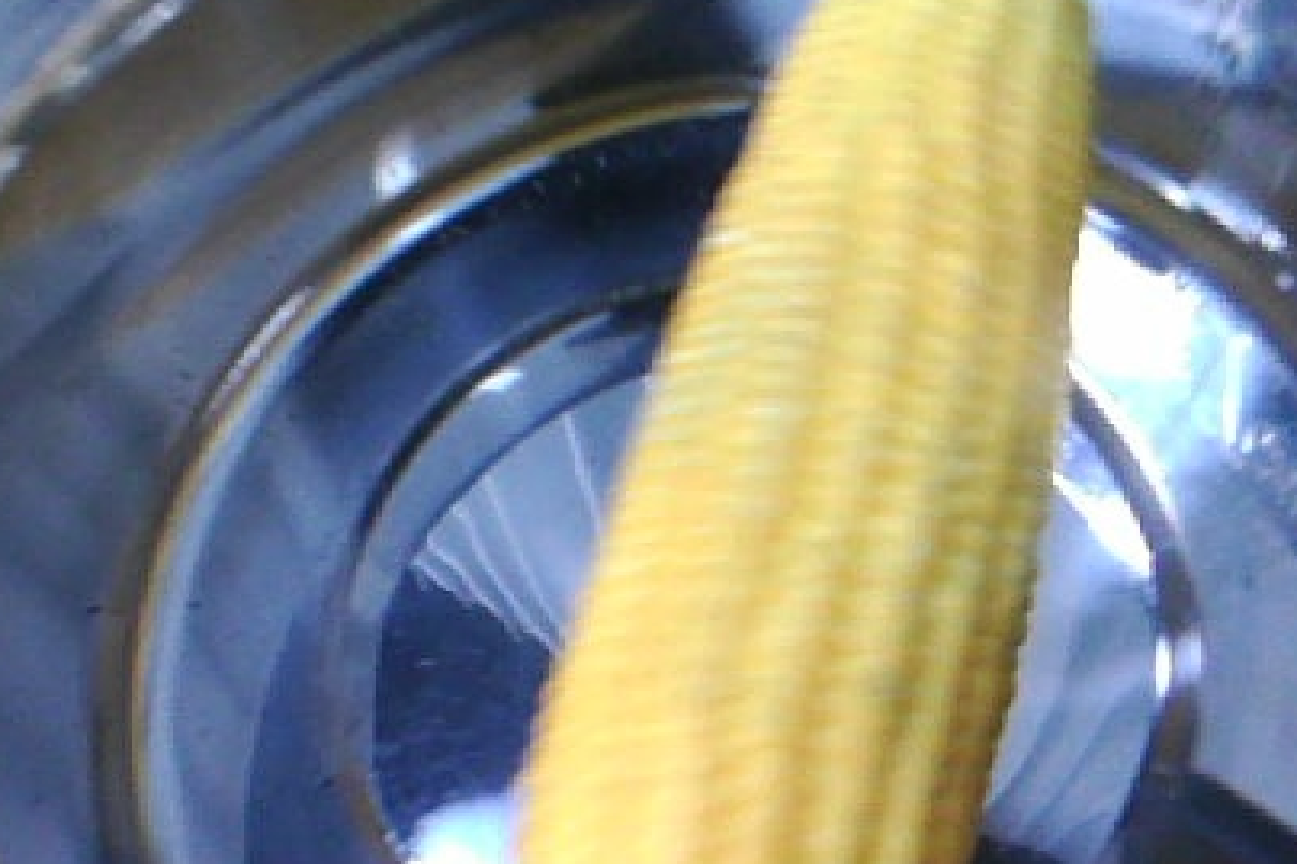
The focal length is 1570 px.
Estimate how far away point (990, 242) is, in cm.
17.8
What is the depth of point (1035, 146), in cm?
18.5
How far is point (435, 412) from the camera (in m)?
0.268
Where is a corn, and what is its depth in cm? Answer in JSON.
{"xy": [784, 679], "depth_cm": 15.8}
